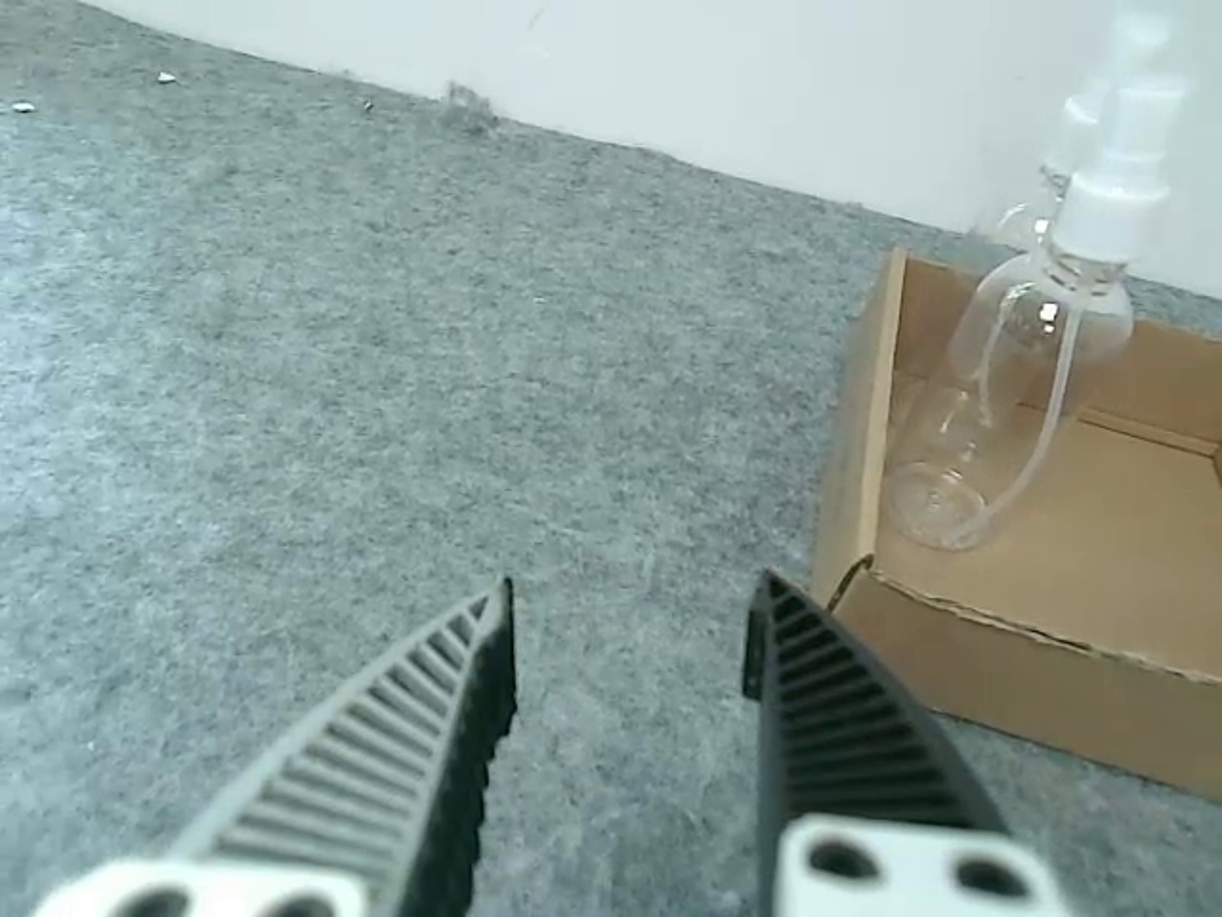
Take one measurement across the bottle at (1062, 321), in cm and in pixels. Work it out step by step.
Real size ~ 4.2 cm
Edges: (992, 272), (1115, 358)
Apparent size = sqrt((1115 - 992)**2 + (358 - 272)**2) = 150 px
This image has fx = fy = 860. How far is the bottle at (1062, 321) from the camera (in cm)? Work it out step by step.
Distance from the camera = focal length * real size / apparent size = 860 * 4.2 / 150 = 24.1 cm
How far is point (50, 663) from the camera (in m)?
0.23
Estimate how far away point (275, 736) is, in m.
0.22
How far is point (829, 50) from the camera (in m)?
0.42
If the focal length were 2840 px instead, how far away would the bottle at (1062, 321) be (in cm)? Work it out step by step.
Distance from the camera = focal length * real size / apparent size = 2840 * 4.2 / 150 = 79.5 cm
